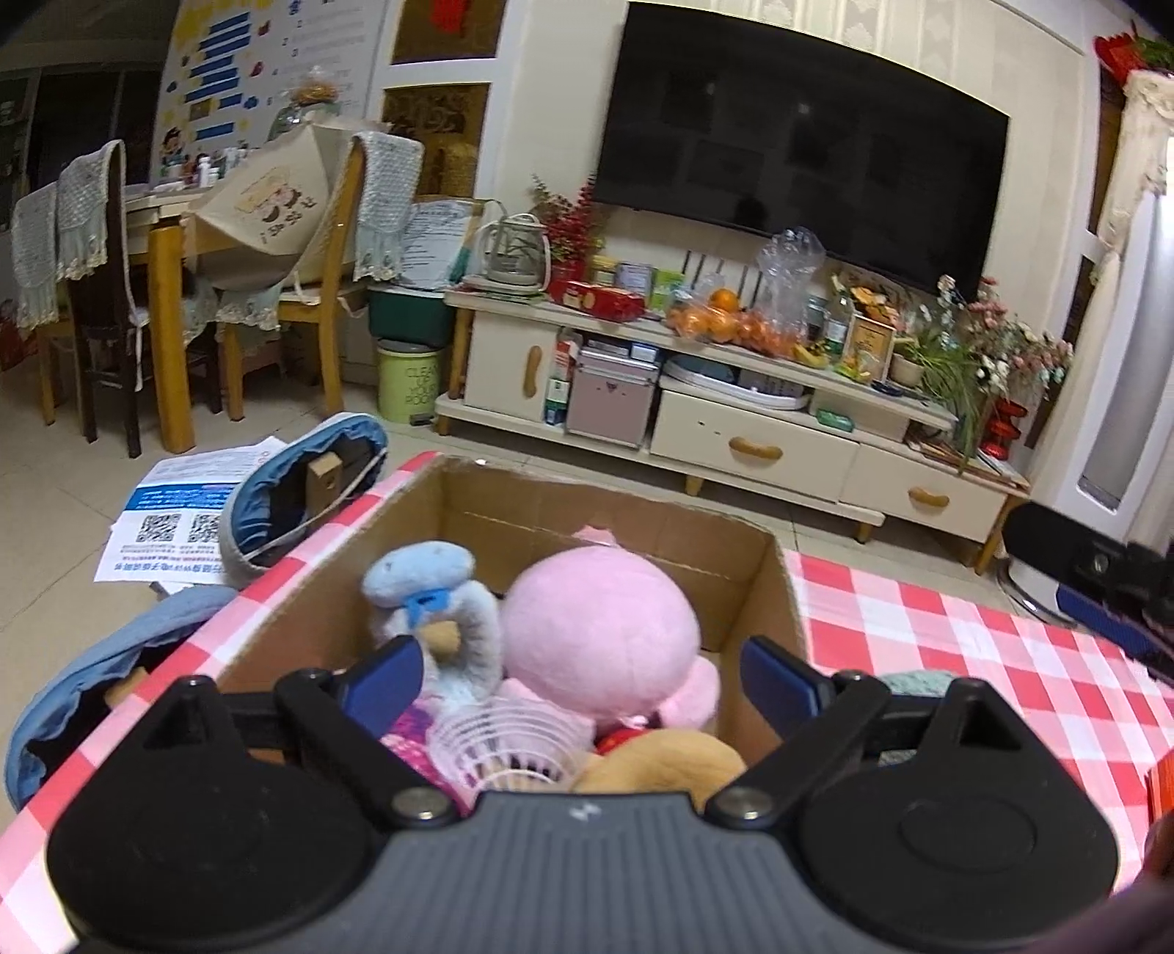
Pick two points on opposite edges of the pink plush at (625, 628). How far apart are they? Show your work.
True span ≈ 9.2 cm
Edge pixels: (503, 632), (698, 626)
Apparent span = √((698 - 503)² + (632 - 626)²) = 195 px
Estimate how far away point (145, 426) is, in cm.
113.2
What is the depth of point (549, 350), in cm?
124.2
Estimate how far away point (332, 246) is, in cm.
107.6
